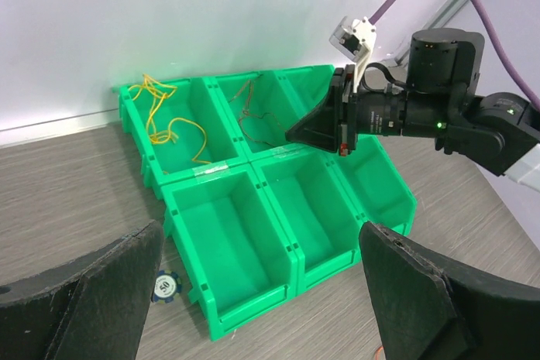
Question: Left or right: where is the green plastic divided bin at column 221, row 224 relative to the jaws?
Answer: left

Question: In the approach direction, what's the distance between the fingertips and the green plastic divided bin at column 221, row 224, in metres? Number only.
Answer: 0.183

